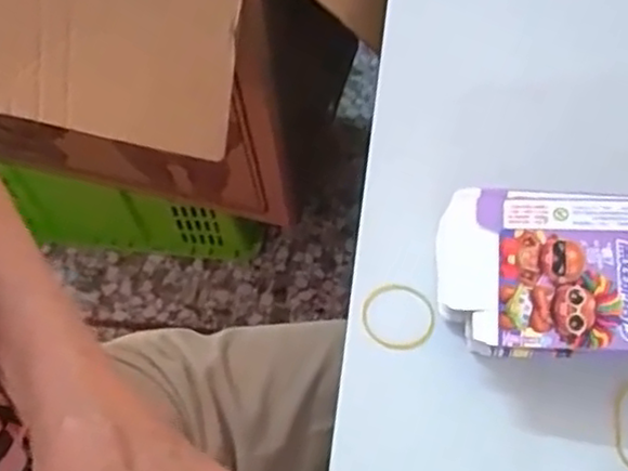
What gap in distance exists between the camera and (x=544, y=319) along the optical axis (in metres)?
0.38

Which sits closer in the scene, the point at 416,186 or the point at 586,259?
the point at 586,259

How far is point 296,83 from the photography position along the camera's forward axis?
4.547 ft

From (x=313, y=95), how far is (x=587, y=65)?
32.67 inches

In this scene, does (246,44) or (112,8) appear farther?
(246,44)

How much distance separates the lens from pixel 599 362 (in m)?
0.42

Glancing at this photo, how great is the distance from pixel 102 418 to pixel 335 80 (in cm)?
116.6

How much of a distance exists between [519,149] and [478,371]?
0.27 m

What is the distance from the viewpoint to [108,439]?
0.24 metres

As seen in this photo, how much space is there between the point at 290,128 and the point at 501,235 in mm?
1040

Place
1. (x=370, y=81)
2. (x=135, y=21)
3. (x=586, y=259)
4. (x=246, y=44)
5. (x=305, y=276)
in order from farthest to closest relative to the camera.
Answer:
(x=370, y=81) → (x=305, y=276) → (x=246, y=44) → (x=135, y=21) → (x=586, y=259)

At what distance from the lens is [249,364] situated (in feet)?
1.86

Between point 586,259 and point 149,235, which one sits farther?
point 149,235

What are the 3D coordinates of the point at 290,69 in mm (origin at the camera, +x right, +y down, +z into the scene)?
(-39, -302, 1377)

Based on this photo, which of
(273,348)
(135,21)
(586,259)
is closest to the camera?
(586,259)

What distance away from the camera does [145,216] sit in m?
1.24

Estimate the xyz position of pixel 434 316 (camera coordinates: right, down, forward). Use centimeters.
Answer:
(7.5, 5.0, 44.5)

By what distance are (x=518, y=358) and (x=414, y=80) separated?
1.034 feet

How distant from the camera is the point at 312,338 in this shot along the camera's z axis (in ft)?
1.91

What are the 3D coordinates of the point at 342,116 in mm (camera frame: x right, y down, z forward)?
(56, -221, 1383)

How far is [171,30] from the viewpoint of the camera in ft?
2.15

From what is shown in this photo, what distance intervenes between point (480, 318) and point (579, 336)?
54mm

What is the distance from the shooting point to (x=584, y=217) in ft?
1.30
